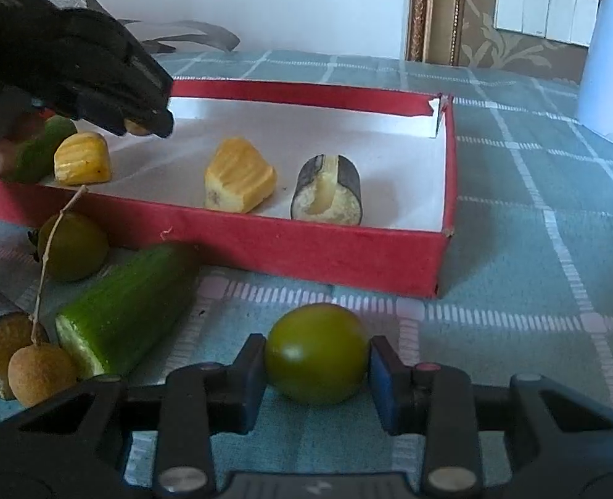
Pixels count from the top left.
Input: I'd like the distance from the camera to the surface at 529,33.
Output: 59.1 centimeters
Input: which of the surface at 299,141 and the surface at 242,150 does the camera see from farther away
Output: the surface at 299,141
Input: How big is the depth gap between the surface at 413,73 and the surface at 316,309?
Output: 39.1 centimeters
